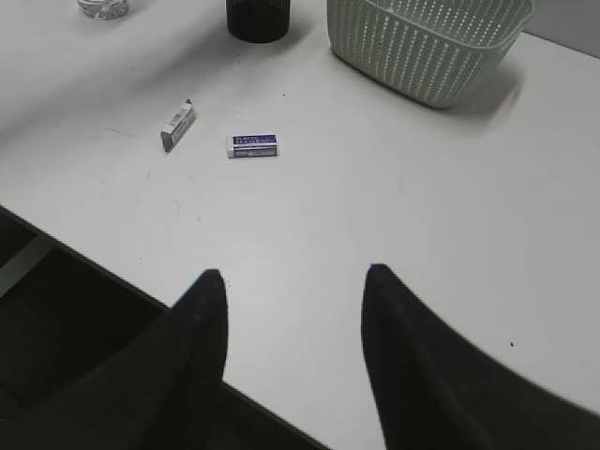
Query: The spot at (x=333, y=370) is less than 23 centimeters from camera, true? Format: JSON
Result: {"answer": false}
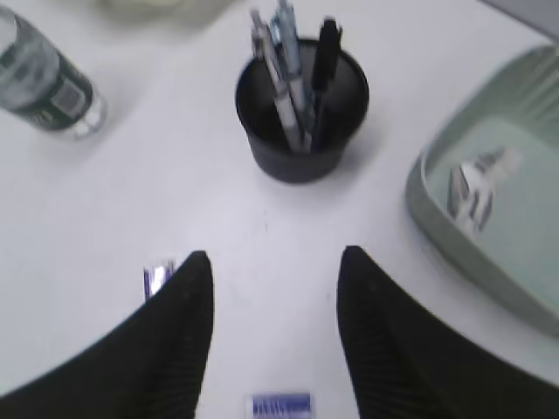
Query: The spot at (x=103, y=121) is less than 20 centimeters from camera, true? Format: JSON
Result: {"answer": false}
